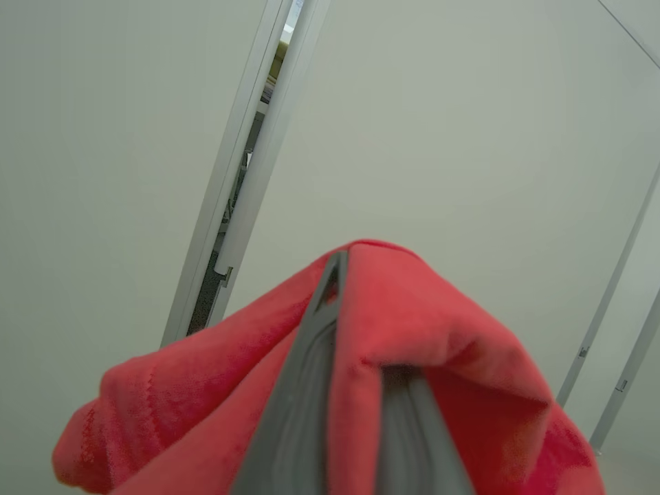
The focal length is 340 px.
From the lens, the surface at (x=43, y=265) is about 435 mm away.
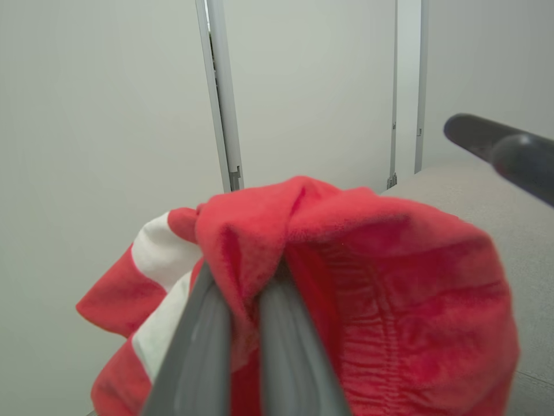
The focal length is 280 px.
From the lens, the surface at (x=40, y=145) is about 441 mm away.
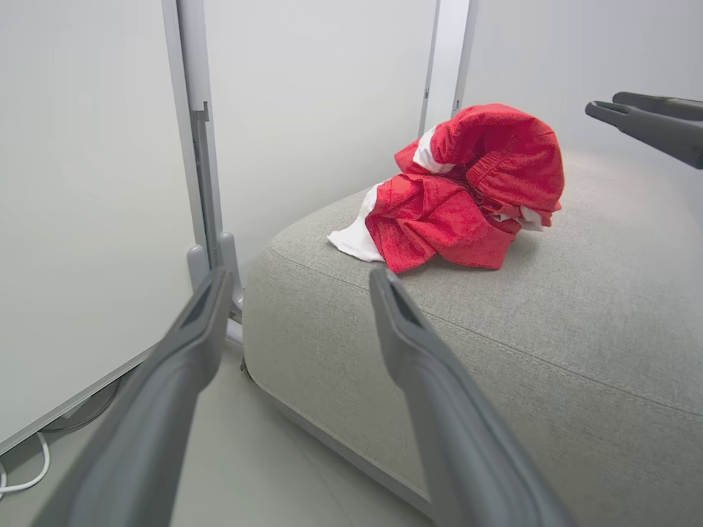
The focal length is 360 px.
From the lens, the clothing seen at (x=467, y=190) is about 402 mm away.
